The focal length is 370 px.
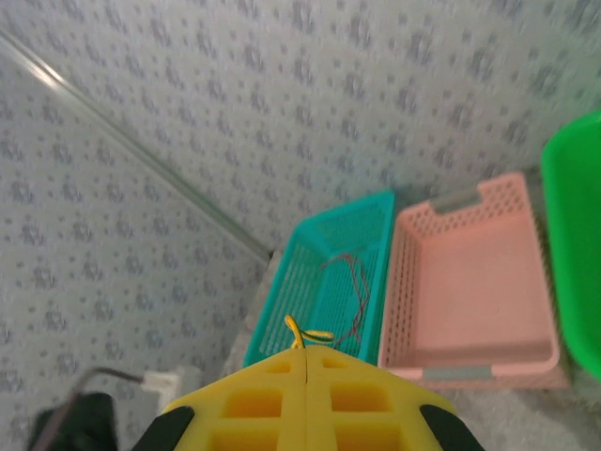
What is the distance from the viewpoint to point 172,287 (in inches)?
34.98

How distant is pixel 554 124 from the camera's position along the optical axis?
20.85 inches

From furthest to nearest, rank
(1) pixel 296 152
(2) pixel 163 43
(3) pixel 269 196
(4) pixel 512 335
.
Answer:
1. (3) pixel 269 196
2. (1) pixel 296 152
3. (2) pixel 163 43
4. (4) pixel 512 335

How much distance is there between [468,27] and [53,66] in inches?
31.93

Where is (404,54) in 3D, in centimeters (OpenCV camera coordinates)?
(14.7, -24.6, 52.2)

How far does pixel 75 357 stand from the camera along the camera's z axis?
0.718 meters

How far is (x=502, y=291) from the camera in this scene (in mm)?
518

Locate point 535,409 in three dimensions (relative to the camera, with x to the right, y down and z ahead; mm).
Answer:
(264, 207, 410)

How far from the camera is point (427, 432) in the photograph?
0.056 m

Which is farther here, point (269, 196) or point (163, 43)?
point (269, 196)

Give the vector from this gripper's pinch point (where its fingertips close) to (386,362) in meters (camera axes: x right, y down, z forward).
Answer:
(0.113, 0.149, 0.401)

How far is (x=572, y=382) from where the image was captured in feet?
1.322

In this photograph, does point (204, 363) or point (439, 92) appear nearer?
point (439, 92)

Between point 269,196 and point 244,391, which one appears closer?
point 244,391

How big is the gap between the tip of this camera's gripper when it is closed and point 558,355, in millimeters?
374

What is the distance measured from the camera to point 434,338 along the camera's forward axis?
1.786 ft

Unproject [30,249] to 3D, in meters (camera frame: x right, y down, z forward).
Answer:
(-0.527, 0.046, 0.705)

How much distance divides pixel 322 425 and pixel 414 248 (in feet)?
2.066

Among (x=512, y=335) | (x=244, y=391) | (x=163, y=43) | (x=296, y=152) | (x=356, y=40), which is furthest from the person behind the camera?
(x=296, y=152)

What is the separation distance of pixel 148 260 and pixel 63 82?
1.417 ft

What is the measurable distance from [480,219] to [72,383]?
812 millimetres

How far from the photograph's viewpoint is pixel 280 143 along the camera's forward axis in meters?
0.741

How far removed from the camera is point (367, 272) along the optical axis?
2.396ft

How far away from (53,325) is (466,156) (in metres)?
0.826

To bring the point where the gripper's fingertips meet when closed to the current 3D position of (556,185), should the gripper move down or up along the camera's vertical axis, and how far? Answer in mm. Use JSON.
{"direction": "up", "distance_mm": 86}

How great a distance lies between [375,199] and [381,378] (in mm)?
640

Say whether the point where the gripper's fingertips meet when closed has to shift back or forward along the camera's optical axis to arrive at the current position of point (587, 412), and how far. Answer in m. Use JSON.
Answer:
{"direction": "forward", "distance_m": 0.287}
